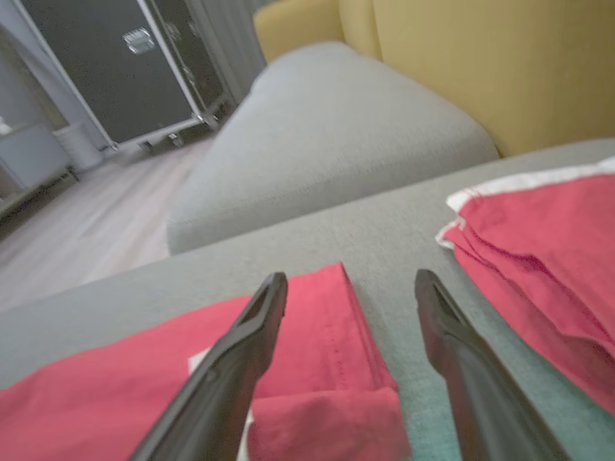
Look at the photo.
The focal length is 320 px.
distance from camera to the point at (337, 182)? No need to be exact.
47 centimetres.
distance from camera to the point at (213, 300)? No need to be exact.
24 centimetres.
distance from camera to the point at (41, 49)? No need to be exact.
304 centimetres.
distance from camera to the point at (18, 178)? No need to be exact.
222 centimetres.
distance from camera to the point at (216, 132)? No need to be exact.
259 centimetres.
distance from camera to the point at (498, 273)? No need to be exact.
14 centimetres.
